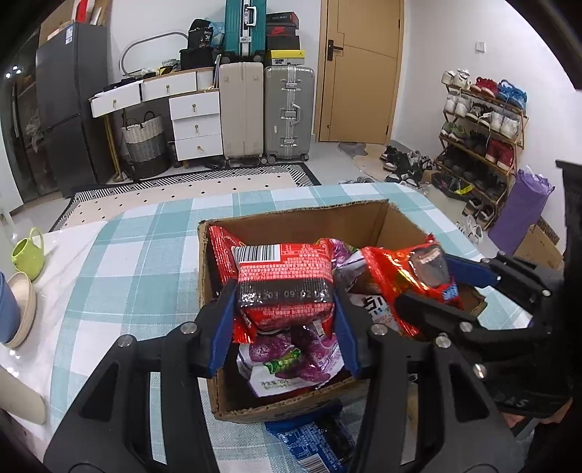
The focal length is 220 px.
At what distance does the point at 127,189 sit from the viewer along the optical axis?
1.581 m

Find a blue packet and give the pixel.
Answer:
(313, 444)

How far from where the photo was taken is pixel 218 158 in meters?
1.788

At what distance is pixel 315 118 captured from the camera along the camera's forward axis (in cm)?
220.4

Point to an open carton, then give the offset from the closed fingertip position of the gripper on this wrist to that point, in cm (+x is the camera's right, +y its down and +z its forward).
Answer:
[291, 221], offset (0.8, -4.1, 10.9)

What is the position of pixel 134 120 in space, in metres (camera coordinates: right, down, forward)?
(-1.529, -1.095, 1.720)

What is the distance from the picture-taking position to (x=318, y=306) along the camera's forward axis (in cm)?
10.1

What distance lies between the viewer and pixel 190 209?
449 millimetres

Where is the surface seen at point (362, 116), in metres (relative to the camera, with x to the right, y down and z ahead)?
(0.911, -1.281, 2.263)

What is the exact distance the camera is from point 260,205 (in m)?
0.463

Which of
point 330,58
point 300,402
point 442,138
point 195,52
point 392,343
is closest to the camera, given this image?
point 392,343

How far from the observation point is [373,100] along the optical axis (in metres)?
2.139

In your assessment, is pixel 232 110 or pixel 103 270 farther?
pixel 232 110

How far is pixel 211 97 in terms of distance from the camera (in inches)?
57.37

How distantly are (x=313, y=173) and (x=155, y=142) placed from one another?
55.16 inches

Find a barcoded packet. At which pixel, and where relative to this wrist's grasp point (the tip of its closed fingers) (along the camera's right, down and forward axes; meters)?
[284,280], offset (0.000, -0.008, -0.019)

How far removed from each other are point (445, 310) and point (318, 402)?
0.088 m

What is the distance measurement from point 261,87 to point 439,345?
5.872 feet

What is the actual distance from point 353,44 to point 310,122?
3.891 feet

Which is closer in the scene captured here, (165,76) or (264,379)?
(264,379)

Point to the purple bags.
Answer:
[298, 349]

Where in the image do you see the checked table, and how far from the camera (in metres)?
[146,254], 0.341 metres
